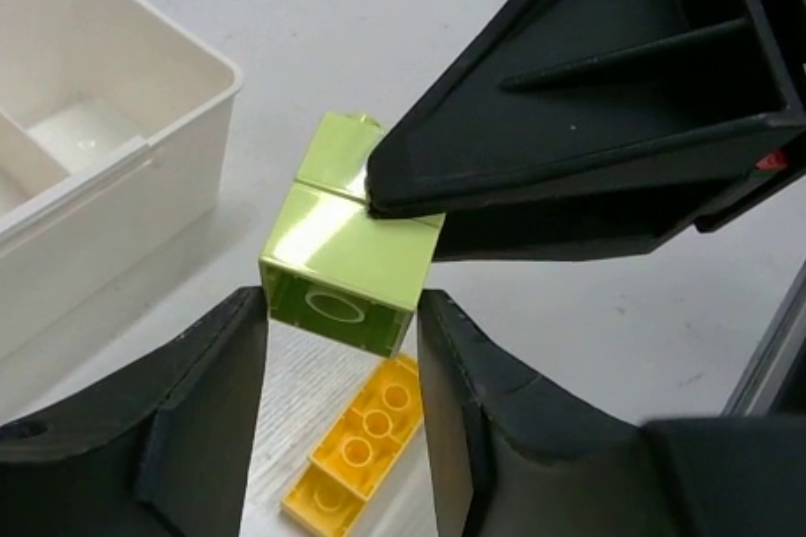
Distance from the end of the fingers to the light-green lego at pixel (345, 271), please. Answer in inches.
0.7 in
